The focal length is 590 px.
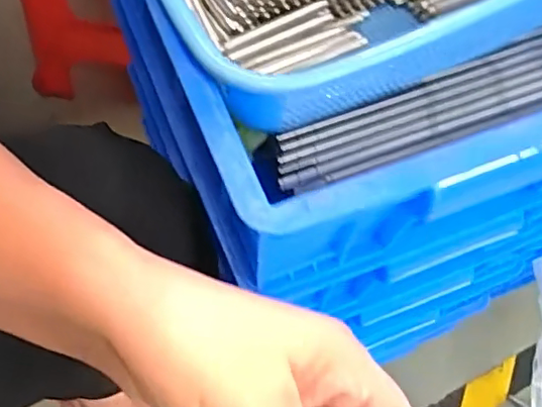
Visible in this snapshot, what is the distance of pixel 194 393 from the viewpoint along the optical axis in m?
0.19

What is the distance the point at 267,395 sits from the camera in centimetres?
19.7

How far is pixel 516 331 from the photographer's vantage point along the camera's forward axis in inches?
30.48

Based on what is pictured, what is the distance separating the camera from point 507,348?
770 millimetres

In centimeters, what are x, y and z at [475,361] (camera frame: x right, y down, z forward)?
(26.0, 19.9, 76.9)

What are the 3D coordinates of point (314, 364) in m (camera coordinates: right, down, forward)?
(0.015, 0.056, 0.209)

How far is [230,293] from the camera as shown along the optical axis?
22.1cm

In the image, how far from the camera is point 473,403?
2.448ft

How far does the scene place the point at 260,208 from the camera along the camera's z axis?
0.27 m

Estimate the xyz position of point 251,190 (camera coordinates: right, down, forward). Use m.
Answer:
(-0.009, -0.007, 0.275)

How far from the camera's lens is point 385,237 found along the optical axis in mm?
369

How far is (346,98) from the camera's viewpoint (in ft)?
1.17
